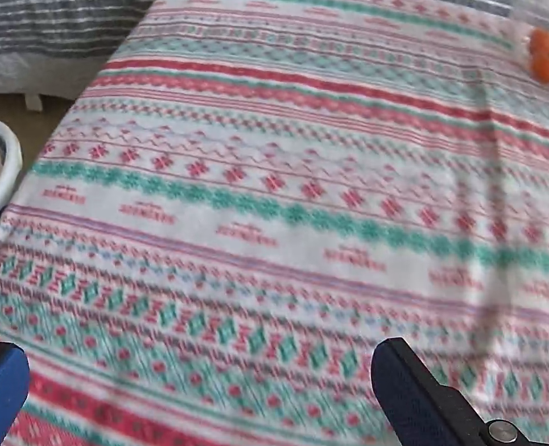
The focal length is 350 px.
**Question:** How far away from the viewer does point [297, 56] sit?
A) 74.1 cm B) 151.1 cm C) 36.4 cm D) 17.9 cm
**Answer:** C) 36.4 cm

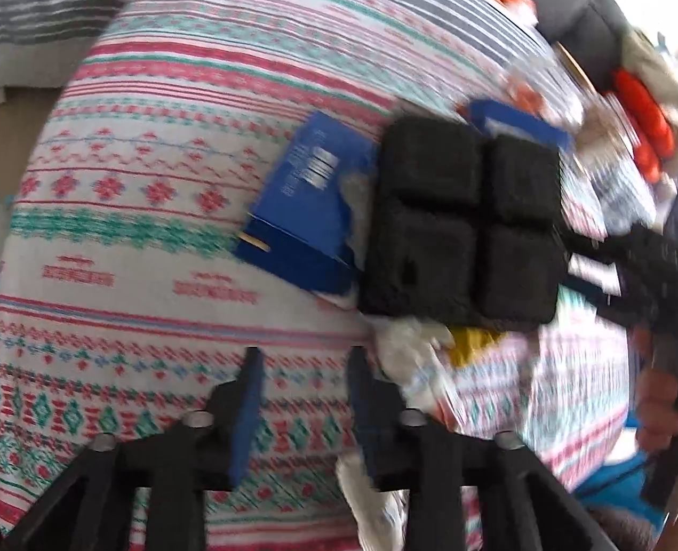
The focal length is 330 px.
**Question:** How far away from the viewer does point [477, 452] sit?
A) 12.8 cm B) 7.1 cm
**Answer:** B) 7.1 cm

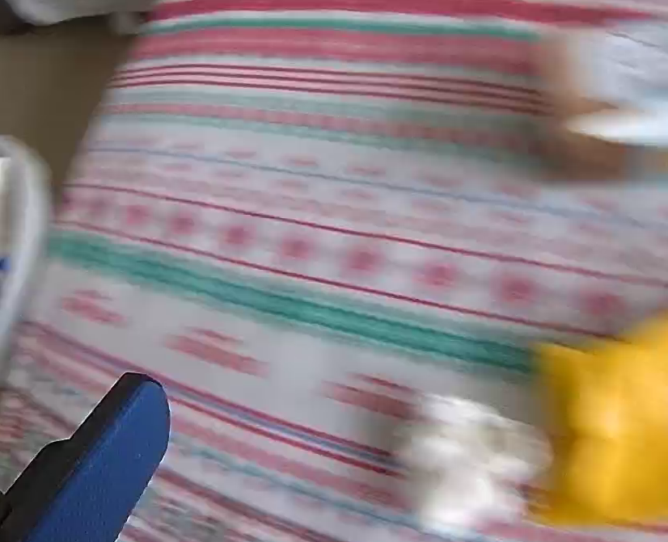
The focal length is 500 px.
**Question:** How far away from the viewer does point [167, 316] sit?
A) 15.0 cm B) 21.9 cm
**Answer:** B) 21.9 cm

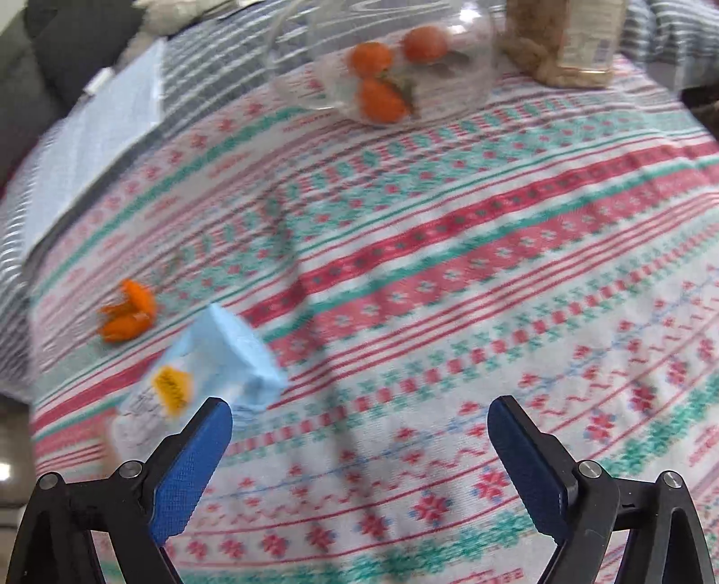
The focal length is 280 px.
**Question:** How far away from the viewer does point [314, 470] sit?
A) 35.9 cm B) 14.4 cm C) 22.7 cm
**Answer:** B) 14.4 cm

